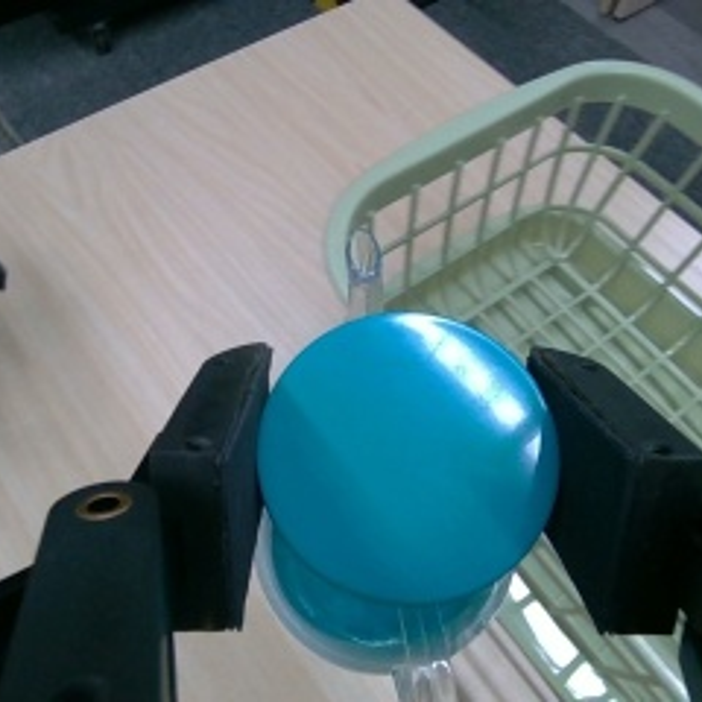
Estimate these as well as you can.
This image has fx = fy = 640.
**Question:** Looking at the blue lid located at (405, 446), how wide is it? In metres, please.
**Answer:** 0.04

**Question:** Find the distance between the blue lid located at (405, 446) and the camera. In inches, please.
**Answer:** 3

